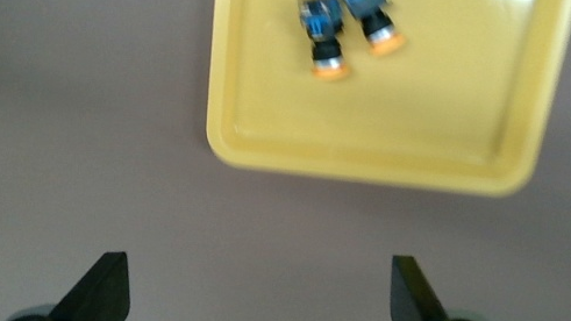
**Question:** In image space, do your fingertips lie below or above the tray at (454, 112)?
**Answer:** below

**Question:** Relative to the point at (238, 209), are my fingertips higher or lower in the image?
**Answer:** lower

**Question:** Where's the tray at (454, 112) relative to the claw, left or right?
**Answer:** right

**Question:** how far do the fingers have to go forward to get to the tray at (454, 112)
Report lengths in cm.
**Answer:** 30.9 cm

